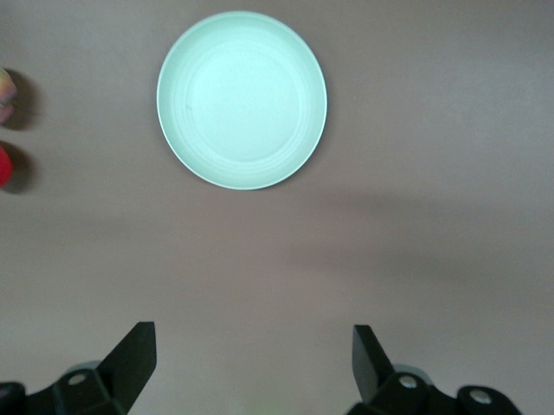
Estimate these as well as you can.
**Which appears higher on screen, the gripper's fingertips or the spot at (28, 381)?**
The gripper's fingertips.

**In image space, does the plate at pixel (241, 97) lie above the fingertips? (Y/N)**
Y.

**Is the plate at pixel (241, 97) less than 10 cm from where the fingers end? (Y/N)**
N.

